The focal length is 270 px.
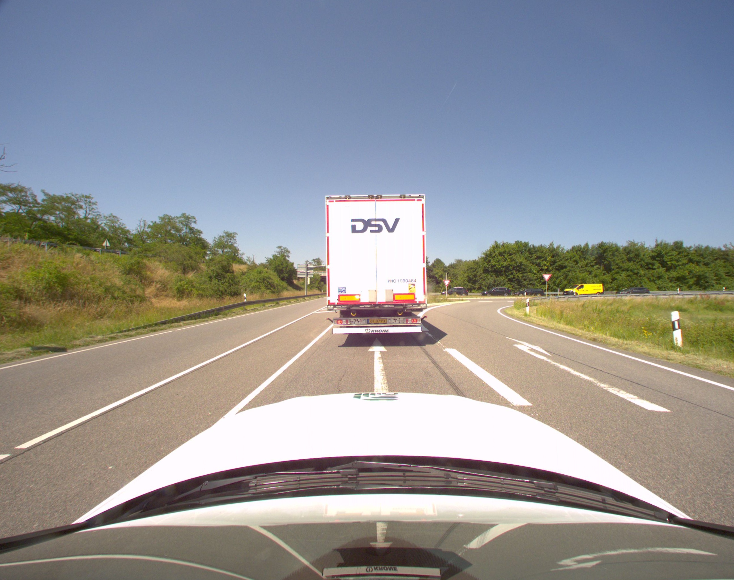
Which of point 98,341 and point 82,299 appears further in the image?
point 82,299

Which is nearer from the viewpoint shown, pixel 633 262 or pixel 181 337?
pixel 181 337

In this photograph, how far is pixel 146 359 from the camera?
631cm

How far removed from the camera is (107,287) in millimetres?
15475

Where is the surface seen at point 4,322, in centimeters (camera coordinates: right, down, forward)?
(-1362, 127, 1018)

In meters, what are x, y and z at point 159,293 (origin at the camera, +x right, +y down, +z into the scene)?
(-16.38, 0.42, 21.17)

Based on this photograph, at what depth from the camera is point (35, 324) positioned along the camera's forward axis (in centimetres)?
1076

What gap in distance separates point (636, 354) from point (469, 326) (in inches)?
197

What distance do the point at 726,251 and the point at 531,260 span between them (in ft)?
126

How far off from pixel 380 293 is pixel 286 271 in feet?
223

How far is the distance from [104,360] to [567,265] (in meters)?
62.5

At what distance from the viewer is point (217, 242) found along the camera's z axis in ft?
251

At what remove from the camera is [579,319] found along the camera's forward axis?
545 inches

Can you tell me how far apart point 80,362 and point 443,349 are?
8356 millimetres

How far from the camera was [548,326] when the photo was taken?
445 inches

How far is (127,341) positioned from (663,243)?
77114 mm

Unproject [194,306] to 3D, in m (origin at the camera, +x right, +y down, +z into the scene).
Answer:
(-11.43, 1.16, 17.73)

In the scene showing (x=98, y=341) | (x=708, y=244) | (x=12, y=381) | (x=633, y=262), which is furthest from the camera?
(x=708, y=244)

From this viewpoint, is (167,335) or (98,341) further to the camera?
(167,335)

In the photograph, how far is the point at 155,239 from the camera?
2332 inches

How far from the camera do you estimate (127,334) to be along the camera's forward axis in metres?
9.44

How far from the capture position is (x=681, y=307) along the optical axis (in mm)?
29080

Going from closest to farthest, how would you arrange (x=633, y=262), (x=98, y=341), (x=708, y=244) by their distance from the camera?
(x=98, y=341)
(x=633, y=262)
(x=708, y=244)
